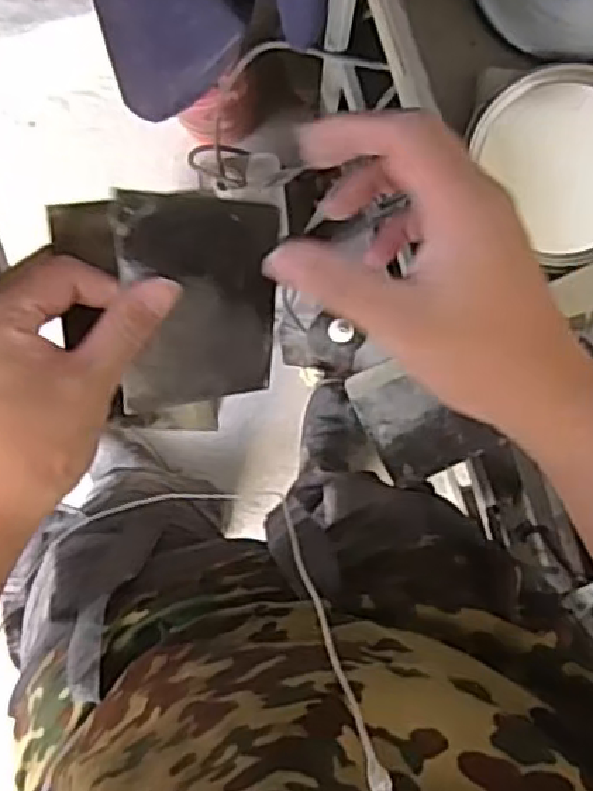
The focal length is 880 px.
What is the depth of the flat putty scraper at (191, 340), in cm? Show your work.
Endpoints: (50, 241), (281, 241)
Actual size ≈ 10.5 cm
Apparent size = 281 - 50 = 231 px
Distance from the camera = focal length × actual size / apparent size = 880 × 10.5 / 231 = 40.0 cm
